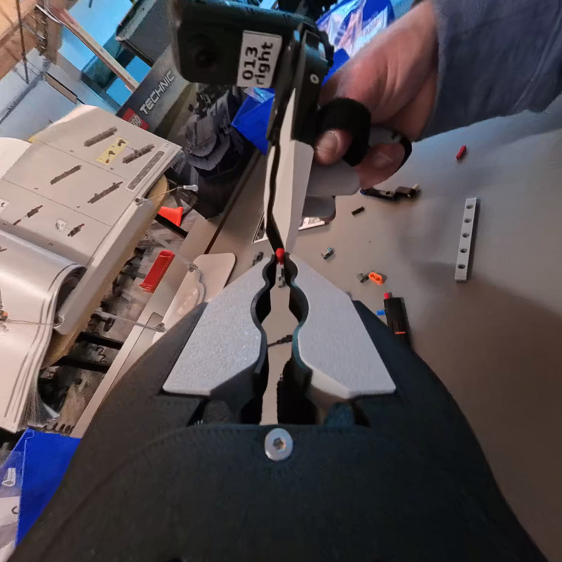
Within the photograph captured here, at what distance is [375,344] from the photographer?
0.076 metres

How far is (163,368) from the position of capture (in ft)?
0.226

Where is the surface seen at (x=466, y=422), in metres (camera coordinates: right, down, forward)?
(0.045, 0.034, 0.057)

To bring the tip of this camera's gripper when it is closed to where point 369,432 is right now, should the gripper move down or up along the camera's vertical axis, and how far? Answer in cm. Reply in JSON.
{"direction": "down", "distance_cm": 4.8}

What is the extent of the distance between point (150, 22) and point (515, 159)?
2.938 feet

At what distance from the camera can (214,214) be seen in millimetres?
604

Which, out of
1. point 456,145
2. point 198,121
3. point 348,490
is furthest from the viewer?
point 198,121

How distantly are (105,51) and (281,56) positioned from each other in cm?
737.7

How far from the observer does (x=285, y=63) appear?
173 mm

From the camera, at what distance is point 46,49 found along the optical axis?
4.944 meters

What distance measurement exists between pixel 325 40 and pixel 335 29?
1.265 ft

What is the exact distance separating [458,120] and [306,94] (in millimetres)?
137

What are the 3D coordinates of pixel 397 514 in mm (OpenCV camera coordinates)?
(20, 40, 40)

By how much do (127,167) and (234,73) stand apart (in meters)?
0.274

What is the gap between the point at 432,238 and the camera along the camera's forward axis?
238mm

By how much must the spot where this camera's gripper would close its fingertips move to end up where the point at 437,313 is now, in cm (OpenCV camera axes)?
(13.6, 4.4, 5.4)

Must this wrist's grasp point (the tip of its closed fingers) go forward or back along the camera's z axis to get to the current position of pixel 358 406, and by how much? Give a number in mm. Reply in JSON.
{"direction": "back", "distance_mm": 92}

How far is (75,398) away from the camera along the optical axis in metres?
2.693

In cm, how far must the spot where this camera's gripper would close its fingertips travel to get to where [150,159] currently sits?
36.0

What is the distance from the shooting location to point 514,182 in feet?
0.706

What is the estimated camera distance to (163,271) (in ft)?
6.582

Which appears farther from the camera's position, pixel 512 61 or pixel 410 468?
pixel 512 61

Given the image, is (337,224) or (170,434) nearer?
(170,434)

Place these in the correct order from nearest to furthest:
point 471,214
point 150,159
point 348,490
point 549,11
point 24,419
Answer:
1. point 348,490
2. point 549,11
3. point 471,214
4. point 24,419
5. point 150,159

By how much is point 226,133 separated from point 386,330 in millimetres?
658

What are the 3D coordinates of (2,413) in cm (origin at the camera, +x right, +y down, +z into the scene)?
(-34.5, 16.4, 29.3)

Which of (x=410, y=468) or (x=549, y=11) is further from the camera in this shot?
(x=549, y=11)
